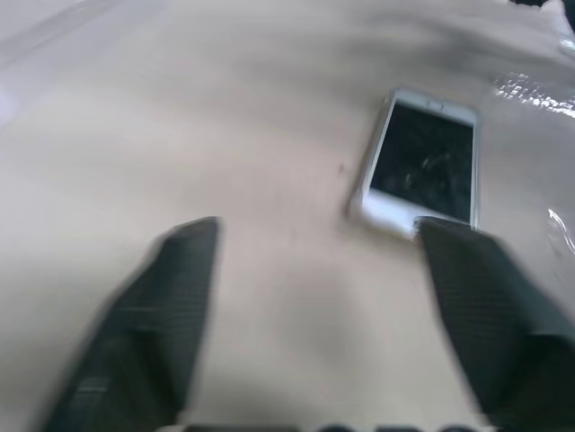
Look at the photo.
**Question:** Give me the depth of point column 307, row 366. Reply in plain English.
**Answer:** From the lens, point column 307, row 366 is about 11.1cm away.

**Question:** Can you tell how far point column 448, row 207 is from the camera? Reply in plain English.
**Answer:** In camera coordinates, point column 448, row 207 has a depth of 16.6cm.

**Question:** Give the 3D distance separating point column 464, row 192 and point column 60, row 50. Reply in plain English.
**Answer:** The distance separating point column 464, row 192 and point column 60, row 50 is roughly 24.3cm.

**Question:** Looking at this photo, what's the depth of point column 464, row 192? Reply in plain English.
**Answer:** Point column 464, row 192 sits 17.5cm from the camera.

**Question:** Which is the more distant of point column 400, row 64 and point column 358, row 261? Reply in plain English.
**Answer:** Of point column 400, row 64 and point column 358, row 261, the one farther from the camera is point column 400, row 64.

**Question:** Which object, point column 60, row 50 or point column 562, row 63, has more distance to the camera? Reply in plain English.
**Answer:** Seen from the camera, of point column 60, row 50 and point column 562, row 63 the further one is point column 562, row 63.

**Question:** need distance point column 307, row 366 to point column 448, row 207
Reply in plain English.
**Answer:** Point column 448, row 207 lies at a distance from point column 307, row 366 of about 10.3cm.

